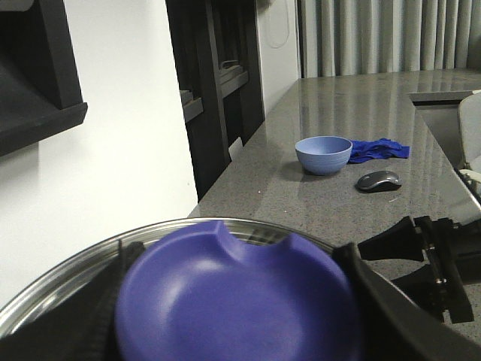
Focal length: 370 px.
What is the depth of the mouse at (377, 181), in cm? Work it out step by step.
Physical size ≈ 4.6 cm
Edges: (377, 172), (379, 192)
Apparent size = √((379 - 377)² + (192 - 172)²) = 20 px
Depth = focal length · physical size / apparent size = 370 · 4.6 / 20 = 85.1 cm
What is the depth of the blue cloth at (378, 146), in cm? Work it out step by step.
Physical size ≈ 5.4 cm
Edges: (378, 140), (379, 159)
Apparent size = √((379 - 378)² + (159 - 140)²) = 19 px
Depth = focal length · physical size / apparent size = 370 · 5.4 / 19 = 105.2 cm
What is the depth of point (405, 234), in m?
0.439
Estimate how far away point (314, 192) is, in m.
0.858
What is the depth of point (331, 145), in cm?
99.1
